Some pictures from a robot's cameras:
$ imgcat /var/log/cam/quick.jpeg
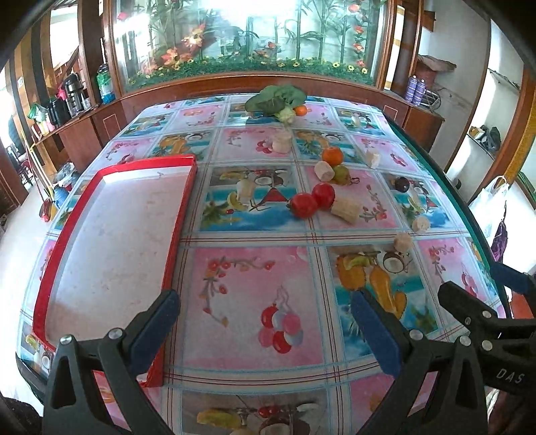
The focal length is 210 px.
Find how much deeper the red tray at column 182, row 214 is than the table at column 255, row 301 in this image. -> 3.8 cm
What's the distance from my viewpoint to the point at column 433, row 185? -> 31.7 cm
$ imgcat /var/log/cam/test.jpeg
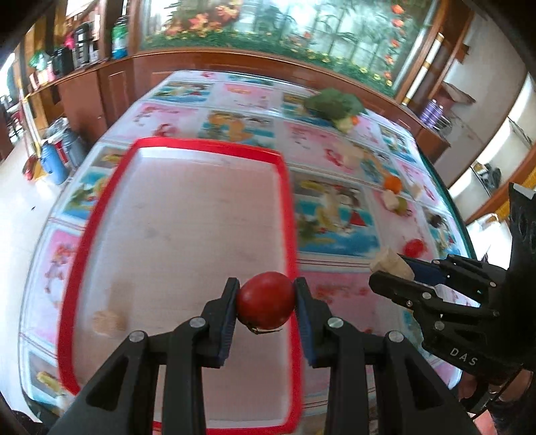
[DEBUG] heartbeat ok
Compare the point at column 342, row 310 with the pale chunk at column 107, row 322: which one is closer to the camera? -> the pale chunk at column 107, row 322
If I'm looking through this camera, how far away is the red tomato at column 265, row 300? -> 9.8 cm
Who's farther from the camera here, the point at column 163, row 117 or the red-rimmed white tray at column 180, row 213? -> the point at column 163, row 117
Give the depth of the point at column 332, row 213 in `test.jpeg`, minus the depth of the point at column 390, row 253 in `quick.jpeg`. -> 3.9 cm
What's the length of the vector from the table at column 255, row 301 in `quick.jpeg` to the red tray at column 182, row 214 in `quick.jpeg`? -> 12.4 cm
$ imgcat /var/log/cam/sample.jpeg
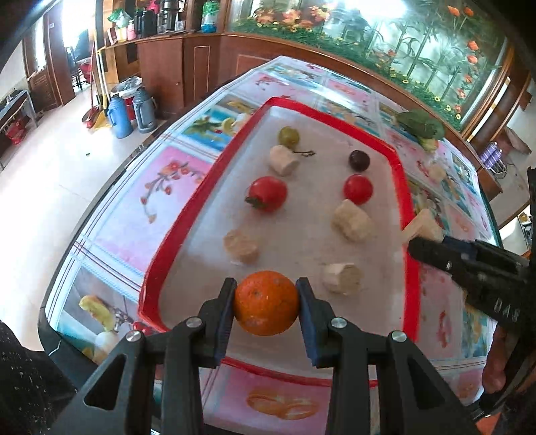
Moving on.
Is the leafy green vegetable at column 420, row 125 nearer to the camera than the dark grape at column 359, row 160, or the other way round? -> the dark grape
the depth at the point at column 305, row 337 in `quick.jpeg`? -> 16.2 cm
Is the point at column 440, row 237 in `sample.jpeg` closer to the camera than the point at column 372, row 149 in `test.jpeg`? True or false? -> true
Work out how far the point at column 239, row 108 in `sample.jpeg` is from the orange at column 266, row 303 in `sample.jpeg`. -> 26.4 cm
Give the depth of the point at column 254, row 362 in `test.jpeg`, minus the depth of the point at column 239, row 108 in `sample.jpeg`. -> -10.7 cm
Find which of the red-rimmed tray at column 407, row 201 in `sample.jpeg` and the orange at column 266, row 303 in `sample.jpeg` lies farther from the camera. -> the red-rimmed tray
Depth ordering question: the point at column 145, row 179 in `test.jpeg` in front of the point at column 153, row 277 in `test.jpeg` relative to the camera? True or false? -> false
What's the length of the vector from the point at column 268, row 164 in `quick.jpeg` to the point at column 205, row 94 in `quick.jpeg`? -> 109.9 cm
